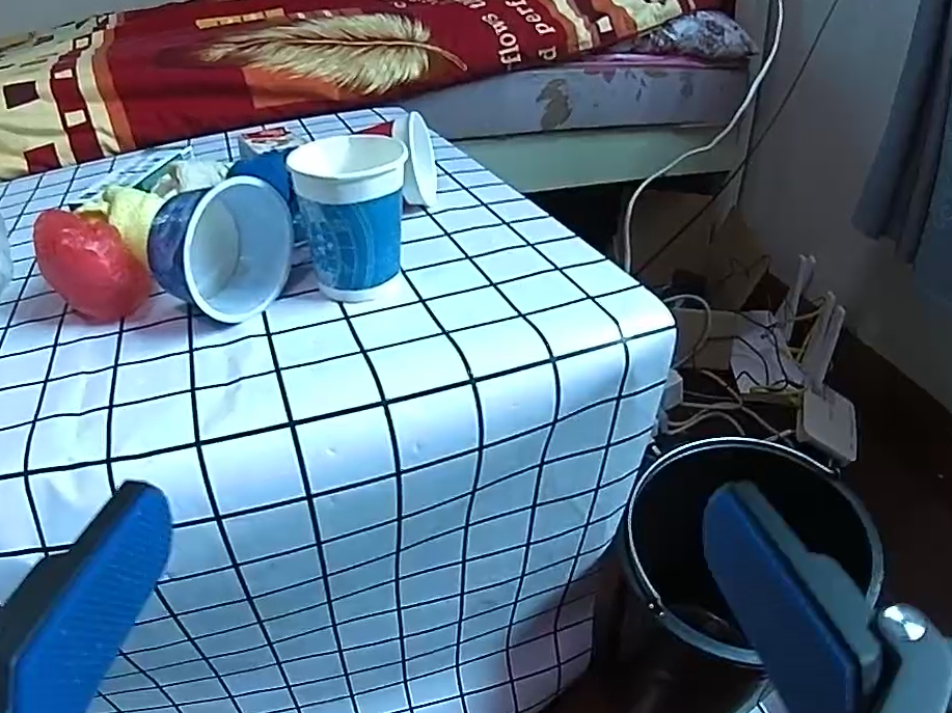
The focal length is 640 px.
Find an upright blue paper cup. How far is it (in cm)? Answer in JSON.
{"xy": [346, 230], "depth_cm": 35.0}
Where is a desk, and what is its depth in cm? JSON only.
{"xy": [346, 428], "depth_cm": 29.7}
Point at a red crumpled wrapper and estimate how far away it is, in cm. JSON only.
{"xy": [87, 262], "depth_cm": 33.7}
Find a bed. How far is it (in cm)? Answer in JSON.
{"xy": [554, 96], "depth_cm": 90.7}
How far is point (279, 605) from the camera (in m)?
0.337
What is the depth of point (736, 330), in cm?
97.9
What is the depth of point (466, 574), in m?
0.398
